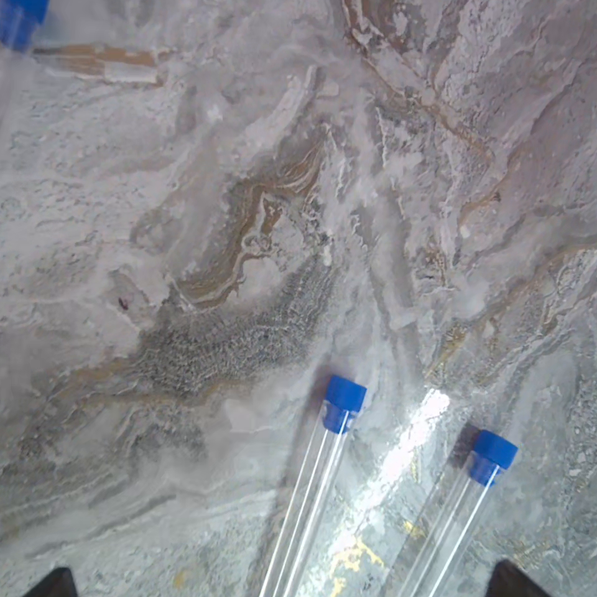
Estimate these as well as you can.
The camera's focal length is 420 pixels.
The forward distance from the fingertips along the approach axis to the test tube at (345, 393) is 0.078 metres.
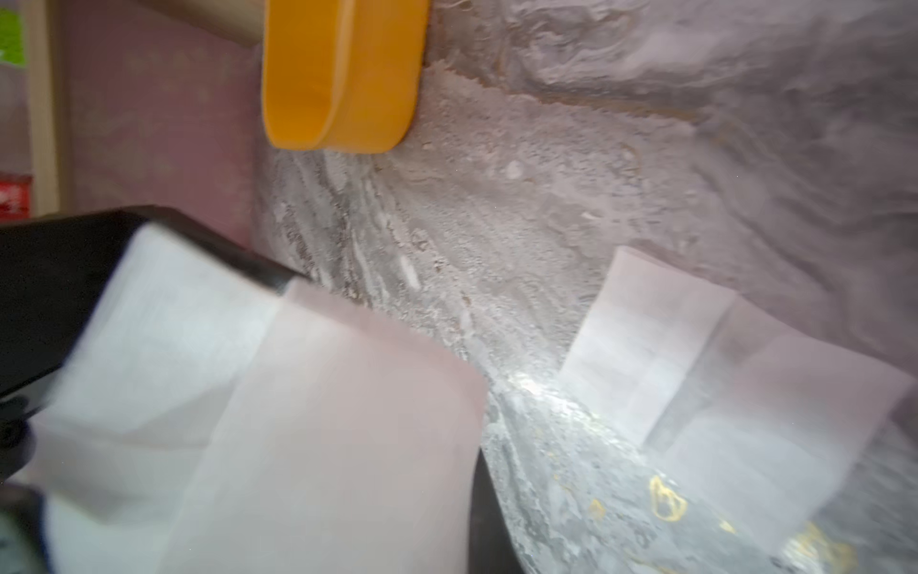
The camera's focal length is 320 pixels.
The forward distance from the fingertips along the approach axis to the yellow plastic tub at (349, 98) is 0.164 metres.
